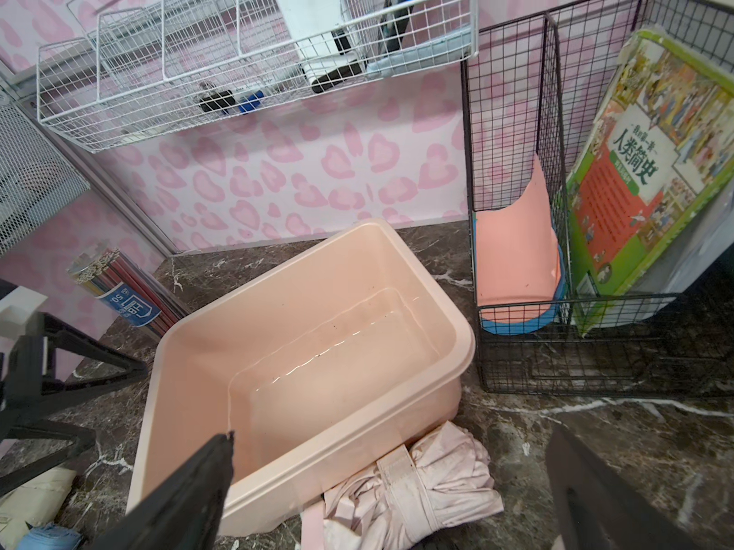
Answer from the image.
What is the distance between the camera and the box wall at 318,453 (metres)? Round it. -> Approx. 0.22 m.
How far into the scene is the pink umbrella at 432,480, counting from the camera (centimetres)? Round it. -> Approx. 26 cm.
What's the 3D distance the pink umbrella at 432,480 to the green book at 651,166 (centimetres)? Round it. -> Approx. 32 cm.
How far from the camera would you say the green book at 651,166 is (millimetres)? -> Approx. 268 mm.
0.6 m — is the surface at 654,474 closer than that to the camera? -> Yes.
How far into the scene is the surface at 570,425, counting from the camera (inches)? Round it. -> Approx. 12 in.
